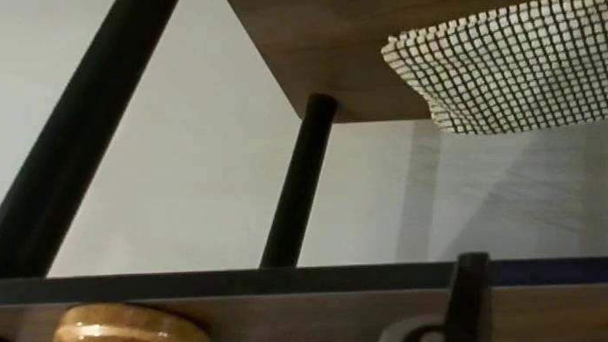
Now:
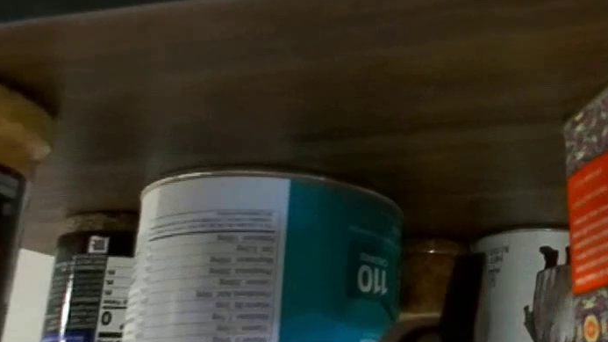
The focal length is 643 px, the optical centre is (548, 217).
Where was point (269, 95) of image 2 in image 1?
[354, 336]
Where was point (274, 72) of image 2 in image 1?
[363, 325]
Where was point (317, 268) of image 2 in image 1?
out of view
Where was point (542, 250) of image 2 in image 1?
out of view
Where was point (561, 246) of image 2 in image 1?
out of view
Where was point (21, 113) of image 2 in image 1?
[199, 341]
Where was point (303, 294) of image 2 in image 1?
out of view
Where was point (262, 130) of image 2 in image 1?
out of view
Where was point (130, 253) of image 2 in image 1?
out of view
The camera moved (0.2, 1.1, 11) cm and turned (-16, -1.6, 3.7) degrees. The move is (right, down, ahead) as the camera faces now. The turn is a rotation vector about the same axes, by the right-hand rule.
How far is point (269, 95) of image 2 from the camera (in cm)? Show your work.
In image 1: (354, 336)
Lens distortion: small
Corrected for the turn = (354, 336) rotated by (16, 1.6, -3.7) degrees = (378, 166)
Shift in x = 378 − 269 = 109 px
Pixels from centre = 378 − 548 = -170 px
Depth = (focal length × move right − pixels from centre × move ahead) ÷ shift = (643 × 0.2 − (-170) × 11) ÷ 109 = (128.6 − (-1870)) ÷ 109 = 1998.6 ÷ 109 = 18.3 cm
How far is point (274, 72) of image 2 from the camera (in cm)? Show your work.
In image 1: (363, 325)
Lens distortion: small
Corrected for the turn = (363, 325) rotated by (16, 1.6, -3.7) degrees = (386, 155)
Shift in x = 386 − 274 = 112 px
Pixels from centre = 386 − 548 = -162 px
Depth = (focal length × move right − pixels from centre × move ahead) ÷ shift = (643 × 0.2 − (-162) × 11) ÷ 112 = (128.6 − (-1782)) ÷ 112 = 1910.6 ÷ 112 = 17.1 cm
